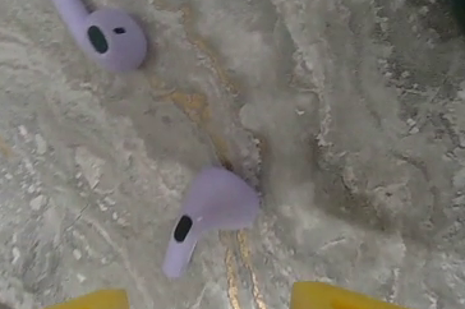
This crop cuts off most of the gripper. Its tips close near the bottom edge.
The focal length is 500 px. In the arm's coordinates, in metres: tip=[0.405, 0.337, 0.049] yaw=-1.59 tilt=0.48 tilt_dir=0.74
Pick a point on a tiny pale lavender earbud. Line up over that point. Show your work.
Tiny pale lavender earbud: at (220, 202)
Where the gripper would land: (249, 252)
Gap right in the picture ≈ -0.004 m
Gap up in the picture ≈ 0.015 m
Picture right, in the arm's axes = (cos(yaw), sin(yaw)) = (cos(-1.59), sin(-1.59)) = (-0.019, -1.000)
Picture up, in the arm's axes = (-sin(yaw), cos(yaw)) = (1.000, -0.019)
Move = gap right × picture right + gap up × picture up = -0.004 × (-0.019, -1.000) + 0.015 × (1.000, -0.019) = (0.015, 0.004) m
New position = tip + move = (0.405, 0.337) + (0.015, 0.004) = (0.420, 0.341) m
Distance to move = √(0.015² + 0.004²) = 0.016 m
Lined up before moving (within 0.02 m)? 0.016 < 0.02, so yes
